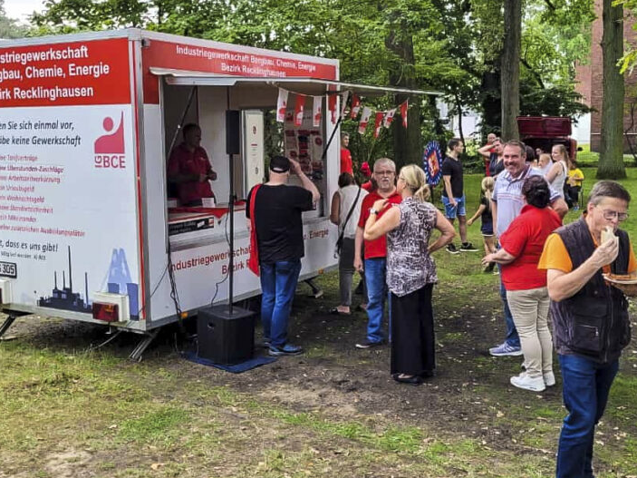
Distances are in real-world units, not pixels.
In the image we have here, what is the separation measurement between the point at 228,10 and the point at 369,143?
5.65m

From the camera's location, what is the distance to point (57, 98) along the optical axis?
7442 mm

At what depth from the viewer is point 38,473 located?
204 inches

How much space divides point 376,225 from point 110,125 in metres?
2.37

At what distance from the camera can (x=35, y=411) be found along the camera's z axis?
20.8 ft

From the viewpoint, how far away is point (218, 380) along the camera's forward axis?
7.05 metres

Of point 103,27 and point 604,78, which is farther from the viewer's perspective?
point 604,78

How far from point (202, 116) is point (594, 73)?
37.8 m

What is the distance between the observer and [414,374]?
680 centimetres

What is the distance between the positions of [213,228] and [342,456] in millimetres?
3381

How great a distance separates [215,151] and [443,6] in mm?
22411

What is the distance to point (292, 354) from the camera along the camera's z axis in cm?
783

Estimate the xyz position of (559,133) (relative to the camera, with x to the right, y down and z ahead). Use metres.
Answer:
(8.26, -3.61, 28.47)

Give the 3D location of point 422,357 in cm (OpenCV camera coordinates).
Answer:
(85, 97, 683)

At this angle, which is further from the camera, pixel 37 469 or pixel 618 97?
pixel 618 97

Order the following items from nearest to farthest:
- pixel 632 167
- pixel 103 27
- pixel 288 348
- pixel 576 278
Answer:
pixel 576 278
pixel 288 348
pixel 103 27
pixel 632 167

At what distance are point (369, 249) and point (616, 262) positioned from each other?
396 cm

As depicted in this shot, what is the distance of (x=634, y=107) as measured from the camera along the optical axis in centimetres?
3812

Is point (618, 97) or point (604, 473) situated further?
point (618, 97)

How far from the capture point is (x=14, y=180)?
7.87 meters

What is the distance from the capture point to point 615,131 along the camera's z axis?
24.9m

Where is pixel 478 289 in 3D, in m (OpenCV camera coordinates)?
(2.01, 0.63, 10.41)

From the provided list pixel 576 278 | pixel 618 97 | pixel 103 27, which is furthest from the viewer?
pixel 618 97
